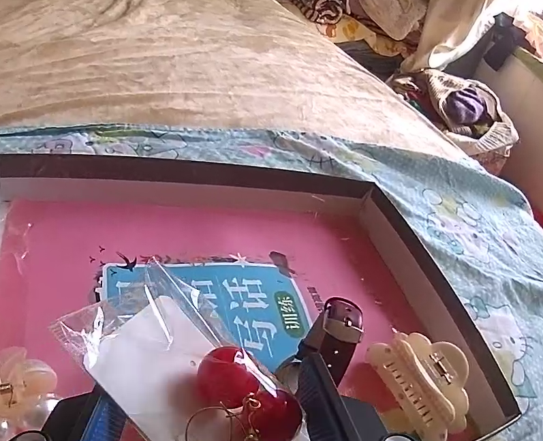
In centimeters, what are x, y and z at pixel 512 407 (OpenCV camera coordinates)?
(14.9, 10.5, 20.3)

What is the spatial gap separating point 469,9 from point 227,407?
1835 millimetres

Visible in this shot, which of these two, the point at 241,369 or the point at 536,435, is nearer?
the point at 241,369

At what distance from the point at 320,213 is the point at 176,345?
0.256m

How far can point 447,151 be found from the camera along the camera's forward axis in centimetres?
61.0

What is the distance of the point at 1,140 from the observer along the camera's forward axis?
0.969 ft

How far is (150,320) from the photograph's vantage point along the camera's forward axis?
0.109 metres

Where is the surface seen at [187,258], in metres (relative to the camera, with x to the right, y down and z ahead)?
(-0.053, 0.024, 0.264)

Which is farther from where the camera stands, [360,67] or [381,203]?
[360,67]

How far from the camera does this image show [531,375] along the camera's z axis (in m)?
0.283

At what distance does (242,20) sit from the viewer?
902 mm

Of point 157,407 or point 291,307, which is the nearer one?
point 157,407

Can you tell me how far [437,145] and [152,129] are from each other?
1.474 feet

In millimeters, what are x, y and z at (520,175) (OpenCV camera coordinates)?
(1074, -216, 1576)

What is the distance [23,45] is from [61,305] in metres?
0.462

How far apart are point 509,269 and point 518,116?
1528 mm

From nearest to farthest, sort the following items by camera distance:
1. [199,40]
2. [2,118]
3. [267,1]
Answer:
[2,118] < [199,40] < [267,1]

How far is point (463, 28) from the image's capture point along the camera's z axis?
4.828 ft

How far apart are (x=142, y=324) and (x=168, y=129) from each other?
30.3 cm

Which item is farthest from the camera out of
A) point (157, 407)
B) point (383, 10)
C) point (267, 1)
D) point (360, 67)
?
point (383, 10)

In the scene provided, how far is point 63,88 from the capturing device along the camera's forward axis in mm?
405

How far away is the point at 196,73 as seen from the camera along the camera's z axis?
541 mm

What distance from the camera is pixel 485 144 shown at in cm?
135.8
